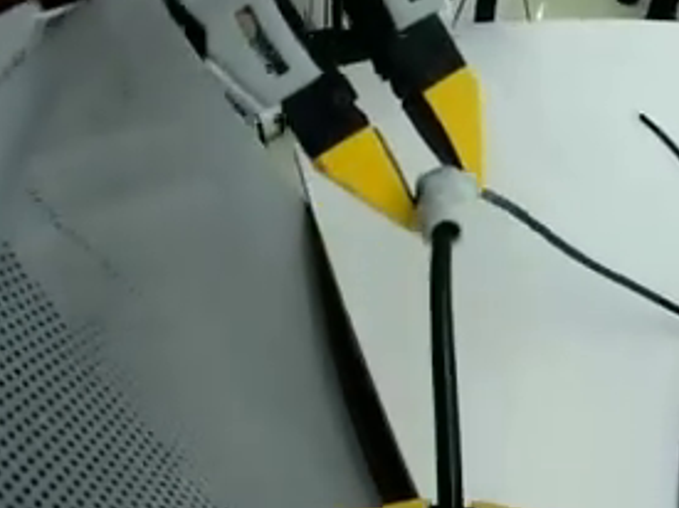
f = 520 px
the gland seen at (x=443, y=198) depth value (cm) = 16.7
the gland seen at (x=443, y=198) to the spot at (x=416, y=99) dist (cm) = 3.6
measured distance the spot at (x=396, y=329) to the spot at (x=403, y=274) (cm) = 4.5
depth at the spot at (x=586, y=149) (cm) = 45.0
